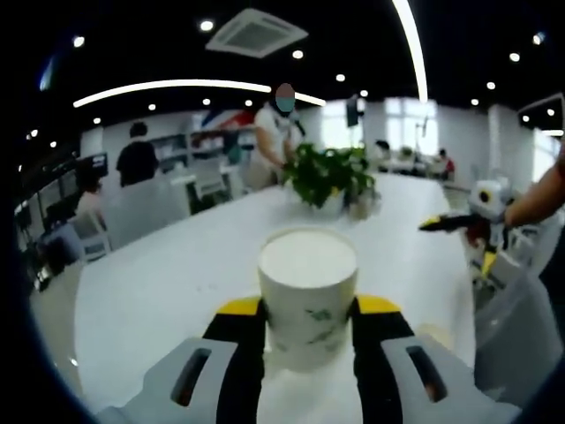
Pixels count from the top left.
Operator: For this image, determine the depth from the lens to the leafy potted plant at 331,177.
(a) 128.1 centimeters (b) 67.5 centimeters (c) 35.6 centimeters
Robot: (b)
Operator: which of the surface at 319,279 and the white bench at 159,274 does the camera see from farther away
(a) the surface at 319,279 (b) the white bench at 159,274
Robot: (b)
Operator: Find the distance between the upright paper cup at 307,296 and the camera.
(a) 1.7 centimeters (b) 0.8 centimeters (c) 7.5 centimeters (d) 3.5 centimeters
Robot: (c)
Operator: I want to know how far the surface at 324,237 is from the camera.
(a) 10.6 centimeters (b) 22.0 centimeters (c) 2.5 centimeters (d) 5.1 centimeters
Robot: (a)
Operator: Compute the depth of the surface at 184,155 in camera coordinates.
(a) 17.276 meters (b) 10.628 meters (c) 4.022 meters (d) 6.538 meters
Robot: (c)
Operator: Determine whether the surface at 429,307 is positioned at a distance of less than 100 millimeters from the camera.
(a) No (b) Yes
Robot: (a)
